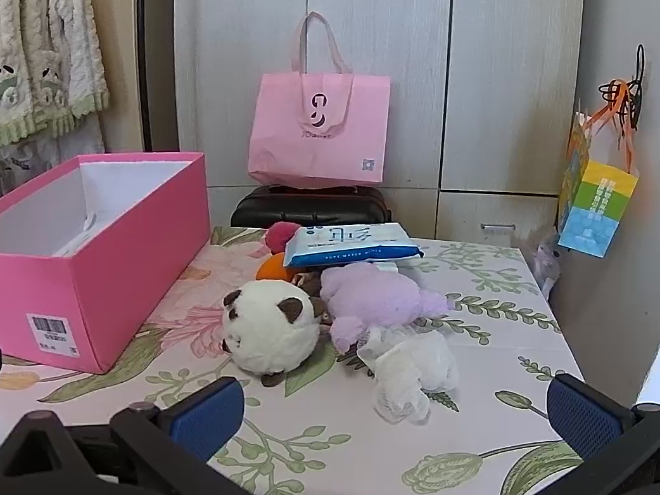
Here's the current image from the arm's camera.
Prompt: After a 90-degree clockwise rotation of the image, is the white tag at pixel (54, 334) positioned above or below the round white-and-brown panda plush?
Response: above

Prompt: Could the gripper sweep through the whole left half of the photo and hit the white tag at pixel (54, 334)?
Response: yes

